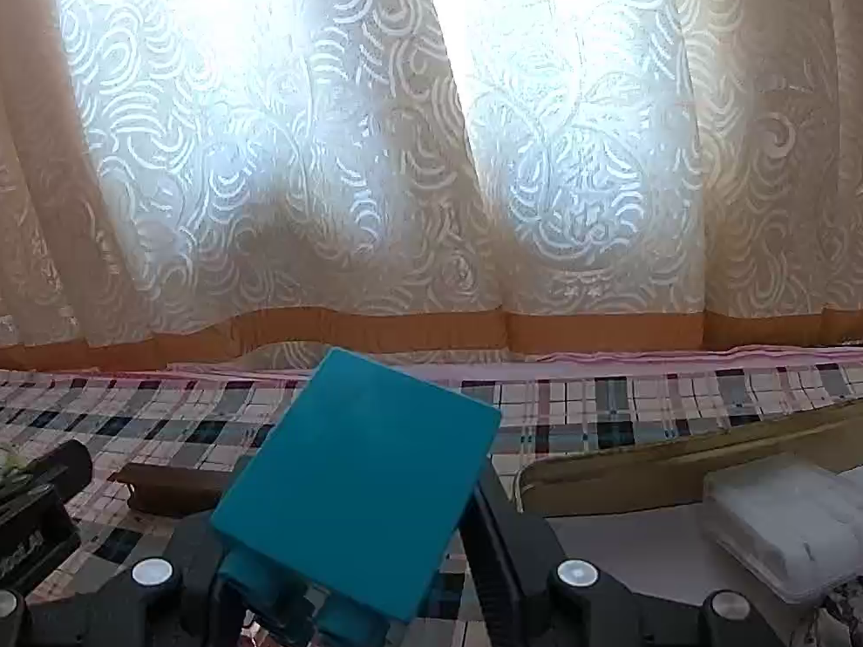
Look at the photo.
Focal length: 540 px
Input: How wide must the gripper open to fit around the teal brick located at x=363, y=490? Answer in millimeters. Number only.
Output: 31
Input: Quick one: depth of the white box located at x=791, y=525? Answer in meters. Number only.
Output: 0.132
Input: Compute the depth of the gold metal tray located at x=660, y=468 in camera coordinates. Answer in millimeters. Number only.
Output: 188
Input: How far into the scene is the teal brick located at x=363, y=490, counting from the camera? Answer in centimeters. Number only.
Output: 7.4
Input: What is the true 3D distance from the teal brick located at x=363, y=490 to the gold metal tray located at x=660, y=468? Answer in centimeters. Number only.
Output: 17.0
